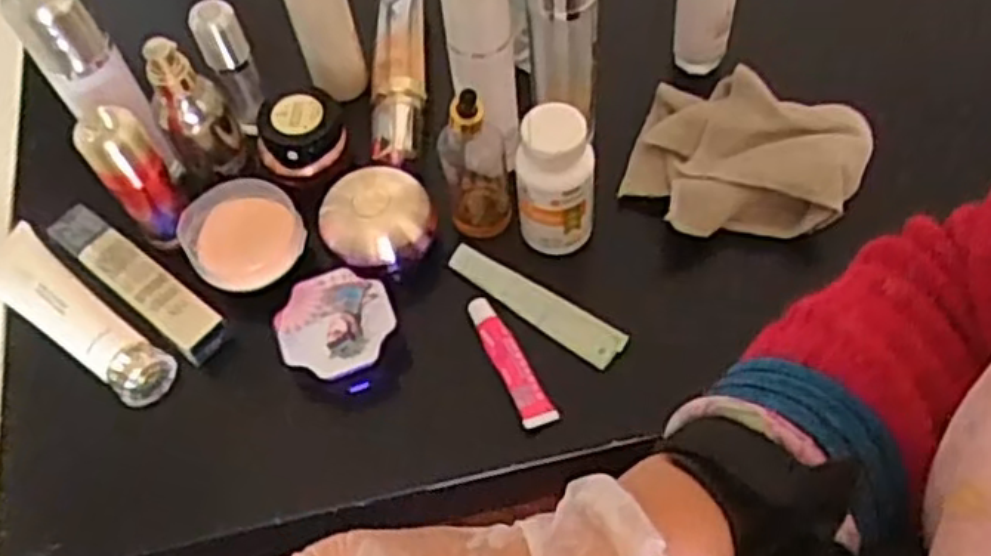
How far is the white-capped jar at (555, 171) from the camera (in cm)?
60.3
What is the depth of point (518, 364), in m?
0.59
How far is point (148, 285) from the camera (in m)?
0.62
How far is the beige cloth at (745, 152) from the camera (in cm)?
65.3
